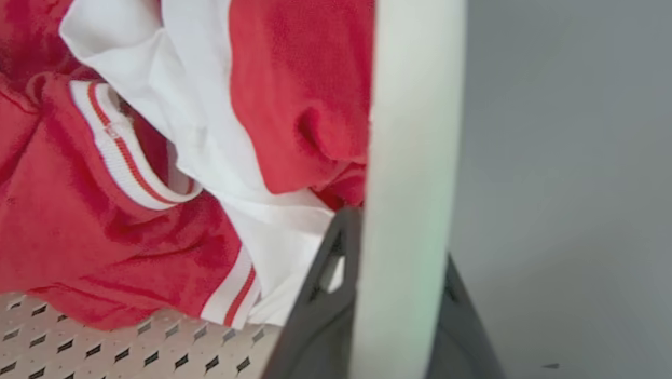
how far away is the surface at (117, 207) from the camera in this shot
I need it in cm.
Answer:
roughly 19.1cm
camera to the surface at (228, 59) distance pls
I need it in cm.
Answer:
roughly 15.9cm
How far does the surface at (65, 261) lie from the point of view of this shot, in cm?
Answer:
roughly 19.7cm
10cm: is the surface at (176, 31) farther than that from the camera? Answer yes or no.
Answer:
yes
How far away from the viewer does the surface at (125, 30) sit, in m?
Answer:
roughly 0.171m
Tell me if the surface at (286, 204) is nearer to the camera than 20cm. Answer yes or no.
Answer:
yes
